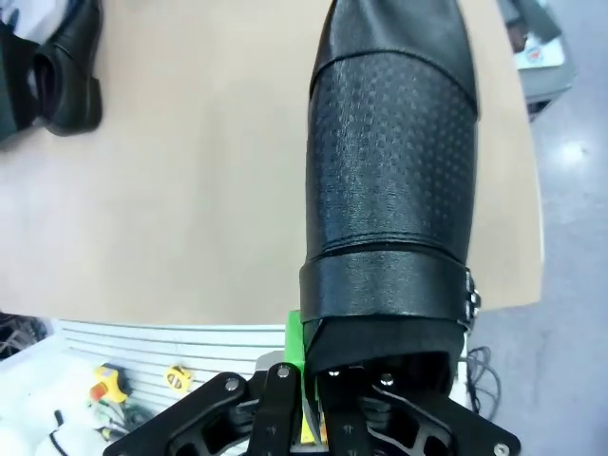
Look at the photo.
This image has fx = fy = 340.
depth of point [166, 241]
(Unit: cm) Approximately 41.9 cm.
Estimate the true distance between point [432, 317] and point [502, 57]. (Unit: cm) Approximately 29.3 cm.
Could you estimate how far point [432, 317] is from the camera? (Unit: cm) Approximately 9.9 cm.
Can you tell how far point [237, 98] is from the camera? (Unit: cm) Approximately 34.8 cm.
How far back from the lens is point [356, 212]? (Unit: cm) Approximately 11.2 cm.
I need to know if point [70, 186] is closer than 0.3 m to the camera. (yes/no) No.
